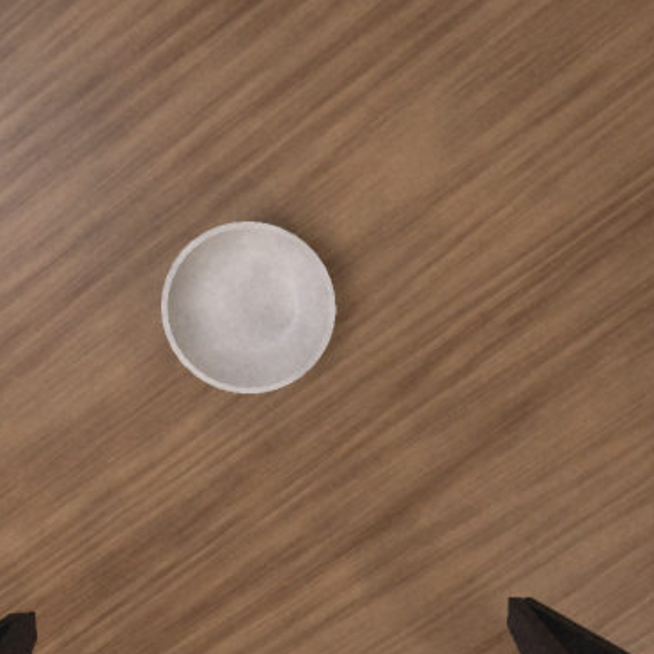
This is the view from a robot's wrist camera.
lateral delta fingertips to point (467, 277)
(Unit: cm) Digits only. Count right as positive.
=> +10.3
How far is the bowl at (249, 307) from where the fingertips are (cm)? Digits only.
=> 27.7
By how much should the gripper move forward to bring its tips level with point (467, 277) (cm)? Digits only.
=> 27.8
